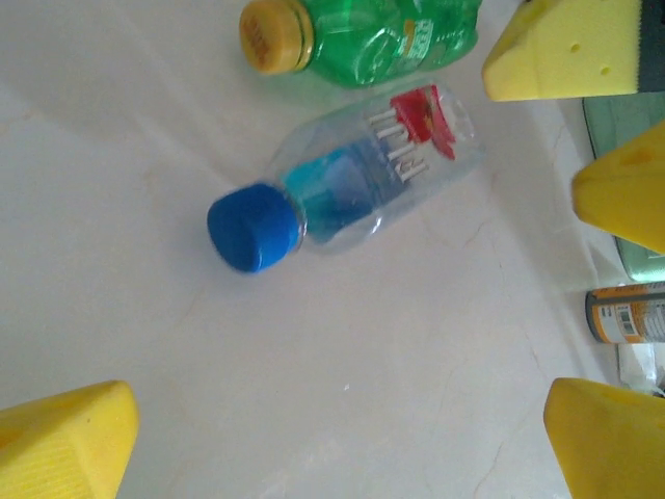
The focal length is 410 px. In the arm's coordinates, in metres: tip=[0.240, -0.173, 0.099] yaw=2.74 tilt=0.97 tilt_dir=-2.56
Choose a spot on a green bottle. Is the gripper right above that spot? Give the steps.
Green bottle: at (356, 42)
Where the gripper would land: (204, 393)
Error right in the picture ≈ 0.040 m
Error up in the picture ≈ 0.154 m
Picture right, in the arm's axes = (cos(yaw), sin(yaw)) = (cos(2.74), sin(2.74)) = (-0.920, 0.391)
Picture up, in the arm's axes = (-sin(yaw), cos(yaw)) = (-0.391, -0.920)
Move = error right × picture right + error up × picture up = 0.040 × (-0.920, 0.391) + 0.154 × (-0.391, -0.920) = (-0.097, -0.126) m
Target = tip + move = (0.240, -0.173) + (-0.097, -0.126) = (0.143, -0.299) m
Length of the move = √((-0.097)² + (-0.126)²) = 0.159 m
Lined up (within 0.02 m)? 0.159 ≥ 0.02, so no
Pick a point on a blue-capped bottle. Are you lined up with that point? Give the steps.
Blue-capped bottle: at (358, 165)
Where the gripper would land: (204, 393)
Error right in the picture ≈ 0.034 m
Error up in the picture ≈ 0.085 m
Picture right, in the arm's axes = (cos(yaw), sin(yaw)) = (cos(2.74), sin(2.74)) = (-0.920, 0.391)
Picture up, in the arm's axes = (-sin(yaw), cos(yaw)) = (-0.391, -0.920)
Move = error right × picture right + error up × picture up = 0.034 × (-0.920, 0.391) + 0.085 × (-0.391, -0.920) = (-0.065, -0.065) m
Target = tip + move = (0.240, -0.173) + (-0.065, -0.065) = (0.175, -0.238) m
Length of the move = √((-0.065)² + (-0.065)²) = 0.092 m
Lined up (within 0.02 m)? 0.092 ≥ 0.02, so no
